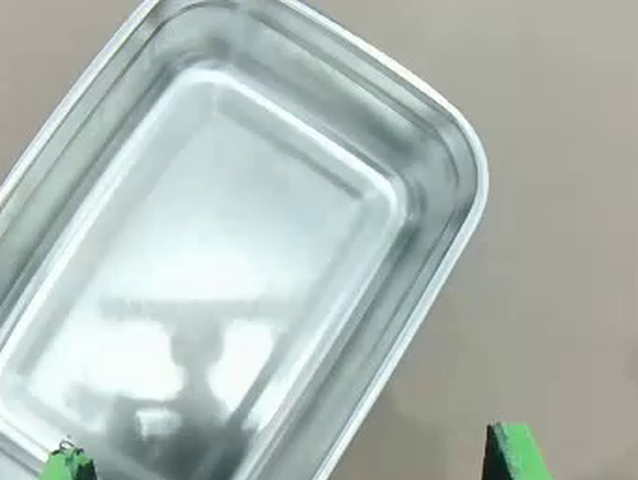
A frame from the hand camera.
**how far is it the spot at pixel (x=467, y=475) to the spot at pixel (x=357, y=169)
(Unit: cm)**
12.9cm

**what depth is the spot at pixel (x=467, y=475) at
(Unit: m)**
0.247m

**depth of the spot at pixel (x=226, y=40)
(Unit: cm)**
26.2cm

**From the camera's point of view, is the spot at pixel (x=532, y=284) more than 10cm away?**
Yes

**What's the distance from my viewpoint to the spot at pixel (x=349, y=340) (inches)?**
10.0in

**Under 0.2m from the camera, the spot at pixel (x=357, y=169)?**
No

